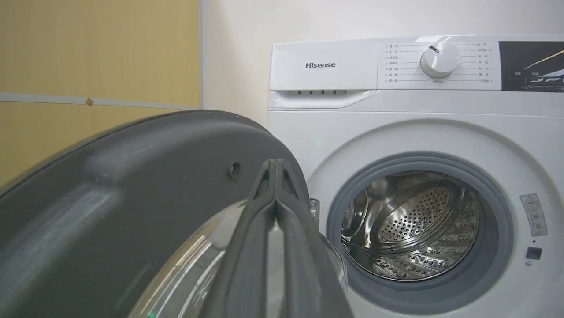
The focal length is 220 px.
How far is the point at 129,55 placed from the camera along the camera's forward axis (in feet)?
2.094

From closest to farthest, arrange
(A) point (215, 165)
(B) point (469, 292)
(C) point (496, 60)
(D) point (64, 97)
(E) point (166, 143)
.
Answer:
(E) point (166, 143), (A) point (215, 165), (C) point (496, 60), (B) point (469, 292), (D) point (64, 97)

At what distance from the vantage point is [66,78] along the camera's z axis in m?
0.491

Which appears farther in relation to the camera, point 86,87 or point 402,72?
point 86,87

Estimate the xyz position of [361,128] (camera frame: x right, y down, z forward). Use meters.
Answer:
(0.147, -0.044, 0.393)

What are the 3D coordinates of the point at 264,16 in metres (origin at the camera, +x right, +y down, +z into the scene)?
(-0.069, -0.560, 0.875)

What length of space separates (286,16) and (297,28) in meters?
0.068

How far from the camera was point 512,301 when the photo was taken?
37.7cm

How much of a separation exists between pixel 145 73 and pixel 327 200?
2.290 ft

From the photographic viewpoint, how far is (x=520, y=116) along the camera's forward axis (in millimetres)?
326

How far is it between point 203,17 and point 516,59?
3.446ft

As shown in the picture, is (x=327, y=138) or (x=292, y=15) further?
(x=292, y=15)

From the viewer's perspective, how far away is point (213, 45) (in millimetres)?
950

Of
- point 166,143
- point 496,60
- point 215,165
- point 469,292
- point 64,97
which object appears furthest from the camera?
point 64,97

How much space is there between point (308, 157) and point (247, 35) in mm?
721

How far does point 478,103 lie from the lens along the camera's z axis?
34.1cm

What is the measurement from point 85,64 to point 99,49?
60mm

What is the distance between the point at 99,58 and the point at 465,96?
831 millimetres

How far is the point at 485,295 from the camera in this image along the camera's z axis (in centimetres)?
39.0

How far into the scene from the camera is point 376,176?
0.408 m

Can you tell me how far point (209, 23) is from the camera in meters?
0.938

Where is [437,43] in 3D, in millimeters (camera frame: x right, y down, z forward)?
(254, -177, 341)

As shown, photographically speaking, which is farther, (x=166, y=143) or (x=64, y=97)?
(x=64, y=97)
